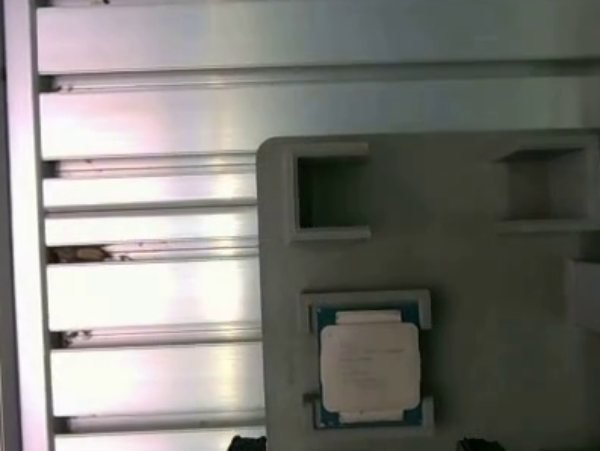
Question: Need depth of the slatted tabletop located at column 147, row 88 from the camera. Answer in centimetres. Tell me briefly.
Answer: About 28.2 cm from the camera.

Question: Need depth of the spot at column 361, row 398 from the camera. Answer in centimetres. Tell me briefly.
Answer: About 25.8 cm from the camera.

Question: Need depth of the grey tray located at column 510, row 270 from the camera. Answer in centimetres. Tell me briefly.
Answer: About 27.1 cm from the camera.

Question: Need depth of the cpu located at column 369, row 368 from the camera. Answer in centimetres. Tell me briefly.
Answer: About 25.8 cm from the camera.

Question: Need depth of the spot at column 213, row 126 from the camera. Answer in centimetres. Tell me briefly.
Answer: About 28.0 cm from the camera.

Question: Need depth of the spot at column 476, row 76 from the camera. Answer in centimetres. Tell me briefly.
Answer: About 27.8 cm from the camera.

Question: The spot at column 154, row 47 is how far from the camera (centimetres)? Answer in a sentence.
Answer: The spot at column 154, row 47 sits about 28.1 cm away.

